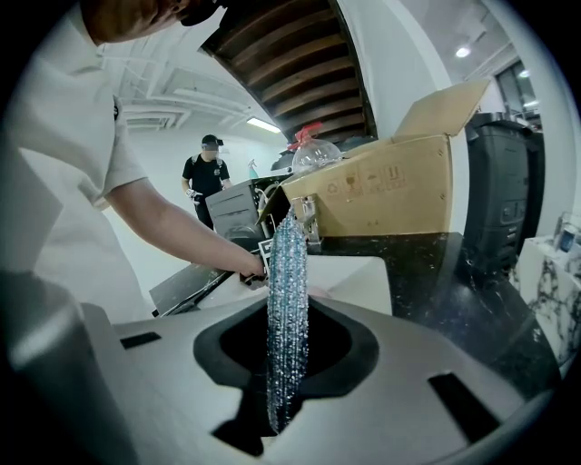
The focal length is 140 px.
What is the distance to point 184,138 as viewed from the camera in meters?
1.73

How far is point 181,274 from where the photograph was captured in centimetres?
45.3

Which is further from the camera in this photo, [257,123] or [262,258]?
[257,123]

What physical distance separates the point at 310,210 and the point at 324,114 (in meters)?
1.96

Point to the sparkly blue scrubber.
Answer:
(289,272)

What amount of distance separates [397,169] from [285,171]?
1.23 m

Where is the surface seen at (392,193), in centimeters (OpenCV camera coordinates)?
(29.1, -10.2, 33.5)

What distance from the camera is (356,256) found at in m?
0.37

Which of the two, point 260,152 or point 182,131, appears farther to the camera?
point 260,152

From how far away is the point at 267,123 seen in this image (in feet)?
8.65

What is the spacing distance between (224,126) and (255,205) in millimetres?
2860

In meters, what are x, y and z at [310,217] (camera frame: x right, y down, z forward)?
(0.061, -0.038, 0.430)

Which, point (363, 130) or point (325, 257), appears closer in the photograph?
point (325, 257)

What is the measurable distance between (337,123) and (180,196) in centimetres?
267.6

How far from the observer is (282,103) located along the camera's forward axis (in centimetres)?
151.2

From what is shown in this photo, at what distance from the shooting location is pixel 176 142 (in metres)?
1.62

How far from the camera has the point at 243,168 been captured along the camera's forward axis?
2.86 meters

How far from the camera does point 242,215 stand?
2.769 feet
